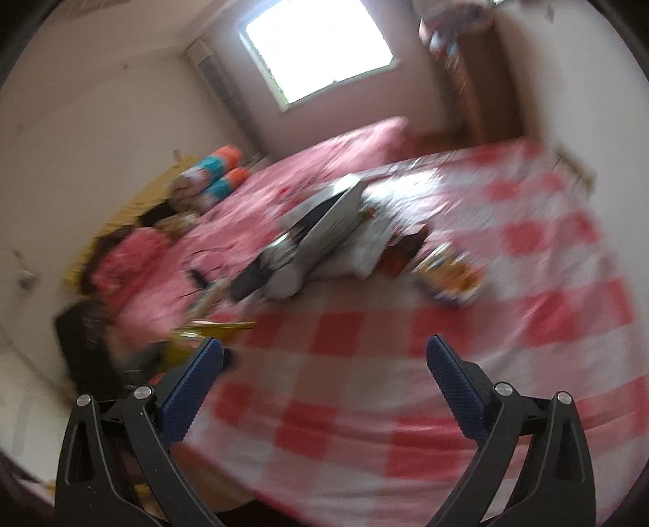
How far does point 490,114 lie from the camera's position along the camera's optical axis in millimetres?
1039

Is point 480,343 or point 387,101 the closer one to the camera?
point 480,343

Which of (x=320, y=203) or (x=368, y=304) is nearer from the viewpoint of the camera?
(x=368, y=304)

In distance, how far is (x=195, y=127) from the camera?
2342mm

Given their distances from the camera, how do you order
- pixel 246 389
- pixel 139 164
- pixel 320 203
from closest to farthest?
pixel 246 389, pixel 320 203, pixel 139 164

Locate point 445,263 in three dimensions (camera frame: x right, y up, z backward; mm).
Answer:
(126, 5, -246)

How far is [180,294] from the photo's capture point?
0.89 m

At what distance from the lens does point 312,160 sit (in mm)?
1410

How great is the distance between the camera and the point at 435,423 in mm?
156

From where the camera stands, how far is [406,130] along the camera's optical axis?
1.39m

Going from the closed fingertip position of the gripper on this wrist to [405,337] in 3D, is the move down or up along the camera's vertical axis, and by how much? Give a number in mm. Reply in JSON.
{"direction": "down", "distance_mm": 31}

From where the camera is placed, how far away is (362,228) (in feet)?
0.98

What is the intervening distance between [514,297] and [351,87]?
8.914ft

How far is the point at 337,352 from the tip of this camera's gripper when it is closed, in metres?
0.13

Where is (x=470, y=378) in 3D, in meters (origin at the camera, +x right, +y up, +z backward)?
(0.052, -0.040, -0.073)

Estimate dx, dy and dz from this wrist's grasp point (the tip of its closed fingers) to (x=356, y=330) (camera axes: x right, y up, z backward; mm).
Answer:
(30, -30, -133)

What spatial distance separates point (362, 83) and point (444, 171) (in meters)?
2.38

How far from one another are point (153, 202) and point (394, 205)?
93.64 inches

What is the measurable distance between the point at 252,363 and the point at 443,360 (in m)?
0.26

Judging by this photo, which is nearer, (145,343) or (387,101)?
(145,343)

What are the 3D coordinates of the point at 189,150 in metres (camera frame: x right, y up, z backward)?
(-1.564, 1.340, -2.303)

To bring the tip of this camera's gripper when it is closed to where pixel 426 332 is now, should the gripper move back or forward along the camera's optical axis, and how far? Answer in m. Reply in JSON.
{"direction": "forward", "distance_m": 0.091}

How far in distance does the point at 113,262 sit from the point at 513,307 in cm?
192.8

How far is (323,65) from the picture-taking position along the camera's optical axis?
206.1 cm

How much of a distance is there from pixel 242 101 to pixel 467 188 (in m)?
3.21

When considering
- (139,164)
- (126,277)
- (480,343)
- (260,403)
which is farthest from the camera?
(139,164)

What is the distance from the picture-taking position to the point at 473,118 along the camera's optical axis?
124.1cm
